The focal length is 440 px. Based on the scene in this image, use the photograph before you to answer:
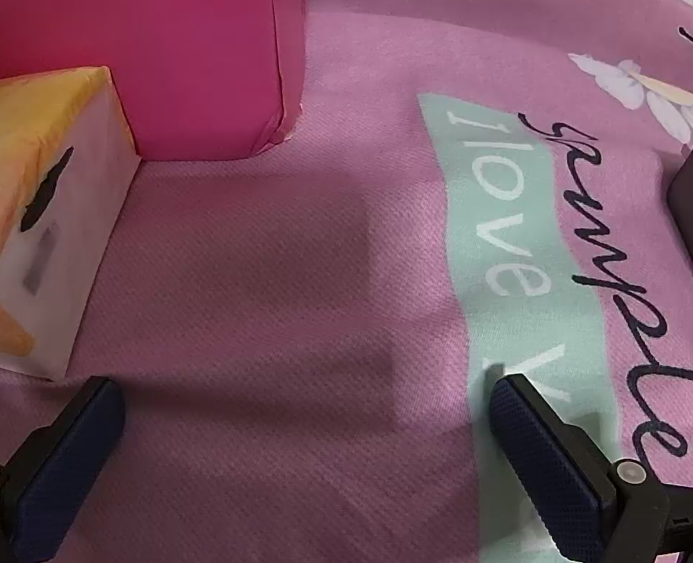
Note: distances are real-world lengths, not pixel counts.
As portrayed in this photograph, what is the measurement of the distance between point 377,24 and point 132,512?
24.9cm

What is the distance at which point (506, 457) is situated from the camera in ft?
0.344

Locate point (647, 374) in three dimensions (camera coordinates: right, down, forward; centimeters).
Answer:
(9.6, 3.1, 11.6)

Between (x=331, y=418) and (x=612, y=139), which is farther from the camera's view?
(x=612, y=139)

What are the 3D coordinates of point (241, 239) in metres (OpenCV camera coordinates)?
(-0.033, -0.013, 0.137)

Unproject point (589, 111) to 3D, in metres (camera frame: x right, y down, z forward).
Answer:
(0.130, -0.086, 0.197)

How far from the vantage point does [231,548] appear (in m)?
0.089

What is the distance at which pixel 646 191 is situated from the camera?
162 millimetres

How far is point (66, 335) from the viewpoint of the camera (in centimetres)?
10.6

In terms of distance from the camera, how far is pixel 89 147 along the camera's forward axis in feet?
0.363

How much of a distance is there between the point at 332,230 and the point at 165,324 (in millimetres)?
59

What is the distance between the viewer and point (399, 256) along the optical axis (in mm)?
136

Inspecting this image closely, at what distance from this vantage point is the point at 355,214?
0.144 metres

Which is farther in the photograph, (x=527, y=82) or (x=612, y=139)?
(x=527, y=82)

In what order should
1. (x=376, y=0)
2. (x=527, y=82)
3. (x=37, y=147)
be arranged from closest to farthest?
(x=37, y=147)
(x=527, y=82)
(x=376, y=0)

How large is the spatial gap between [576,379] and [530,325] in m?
0.022

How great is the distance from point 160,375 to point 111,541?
4.8cm

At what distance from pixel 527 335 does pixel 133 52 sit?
0.143 m

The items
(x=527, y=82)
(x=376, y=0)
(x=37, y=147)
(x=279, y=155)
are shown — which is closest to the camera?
(x=37, y=147)

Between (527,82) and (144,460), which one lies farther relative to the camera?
(527,82)

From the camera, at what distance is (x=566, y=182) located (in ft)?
0.507

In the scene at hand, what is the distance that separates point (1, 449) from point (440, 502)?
0.396 ft

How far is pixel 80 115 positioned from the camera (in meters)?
0.102
